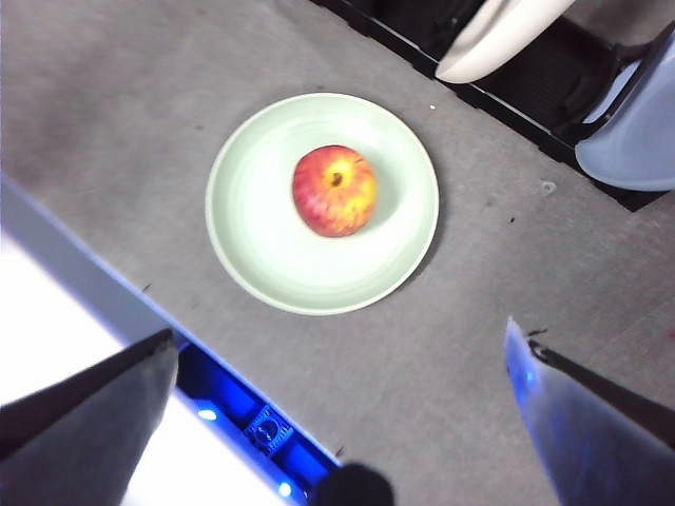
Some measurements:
[request] If the pale green plate at (299, 271) and the apple were each laid flat in a case, which would need the shorter case, the apple or the pale green plate at (299, 271)?
[reply] the apple
[request] Which would need the larger protective sleeve, the apple or the pale green plate at (299, 271)?
[reply] the pale green plate
